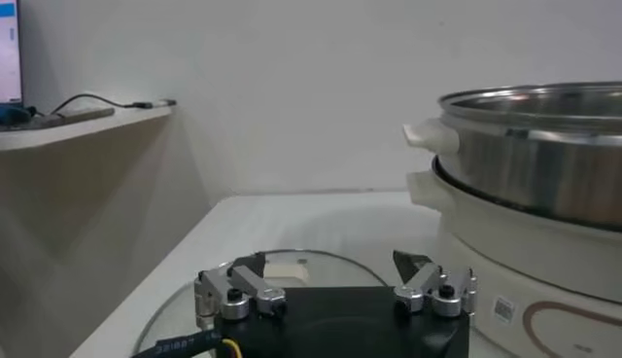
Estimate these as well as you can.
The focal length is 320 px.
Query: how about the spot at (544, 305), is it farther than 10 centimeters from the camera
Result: Yep
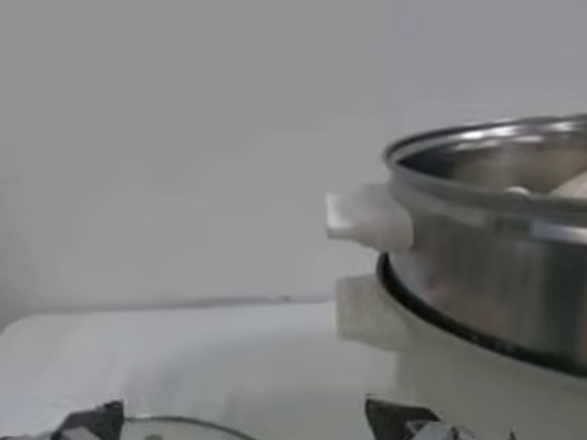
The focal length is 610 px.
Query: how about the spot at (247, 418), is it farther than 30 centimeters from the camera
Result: Yep
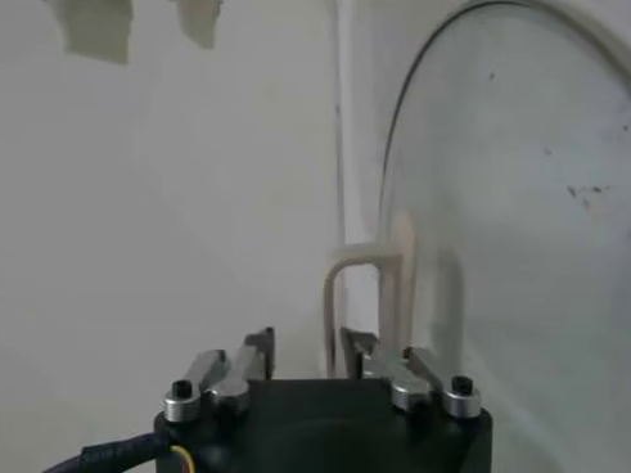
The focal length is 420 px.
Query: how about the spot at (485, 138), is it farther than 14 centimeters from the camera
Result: Yep
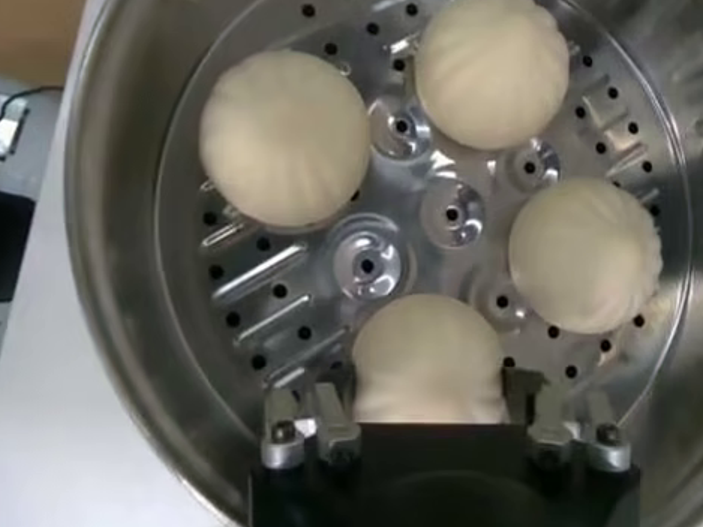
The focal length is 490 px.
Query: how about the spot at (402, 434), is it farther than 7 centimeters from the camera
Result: Yep
